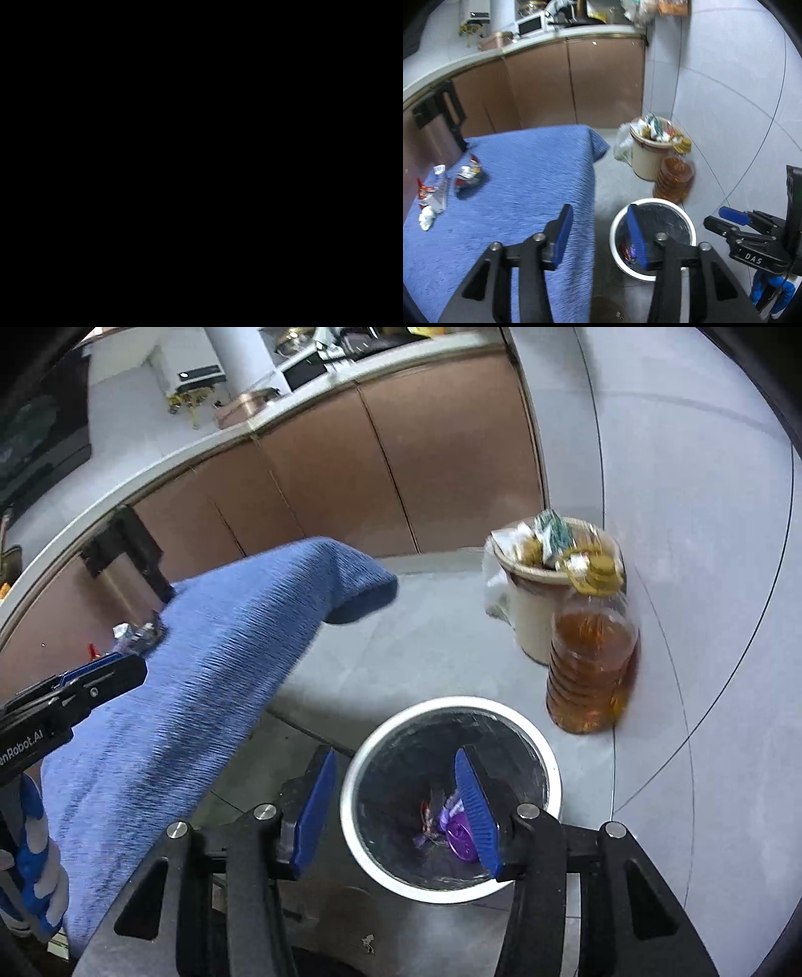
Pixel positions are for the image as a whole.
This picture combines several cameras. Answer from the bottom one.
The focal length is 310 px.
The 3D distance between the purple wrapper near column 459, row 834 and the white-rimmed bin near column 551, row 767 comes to 0.202 m.
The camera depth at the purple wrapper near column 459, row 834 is 0.411 m.
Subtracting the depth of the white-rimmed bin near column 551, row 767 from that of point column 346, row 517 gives 0.720 m.
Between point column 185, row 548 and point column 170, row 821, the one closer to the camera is point column 170, row 821.
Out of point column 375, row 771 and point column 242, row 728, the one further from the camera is point column 375, row 771.
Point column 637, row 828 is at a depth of 0.292 m.
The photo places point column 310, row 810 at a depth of 0.081 m.
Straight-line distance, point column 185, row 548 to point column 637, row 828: 1.180 m.
